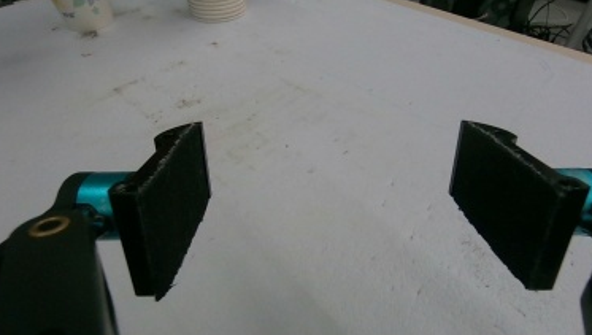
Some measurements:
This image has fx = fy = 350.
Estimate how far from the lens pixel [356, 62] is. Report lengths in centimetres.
Roughly 34.8 centimetres.
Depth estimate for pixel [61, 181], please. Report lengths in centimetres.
It's 24.1 centimetres away.
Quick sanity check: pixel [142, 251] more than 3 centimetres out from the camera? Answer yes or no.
yes
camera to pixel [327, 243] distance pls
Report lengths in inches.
7.9 inches from the camera.
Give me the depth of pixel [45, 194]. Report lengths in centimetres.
About 23.3 centimetres.
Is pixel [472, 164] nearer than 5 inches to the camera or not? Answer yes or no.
yes
